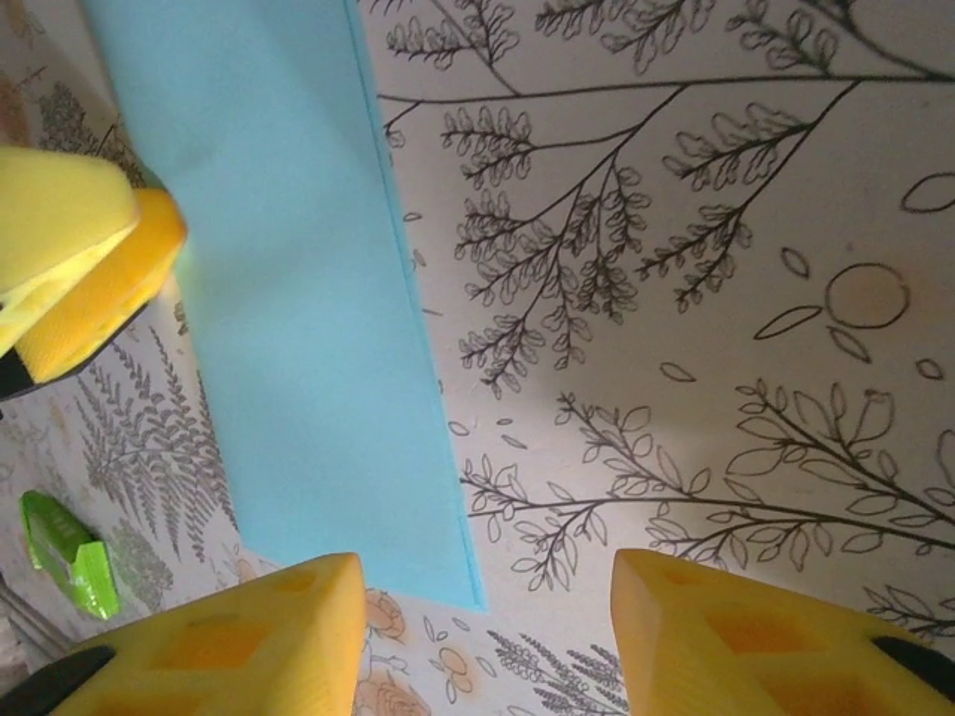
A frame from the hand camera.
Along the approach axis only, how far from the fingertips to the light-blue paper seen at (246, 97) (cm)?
About 7.7 centimeters
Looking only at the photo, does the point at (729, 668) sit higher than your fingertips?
No
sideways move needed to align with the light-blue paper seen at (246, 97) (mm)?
Left: 55 millimeters
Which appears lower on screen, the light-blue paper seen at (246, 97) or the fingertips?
The fingertips
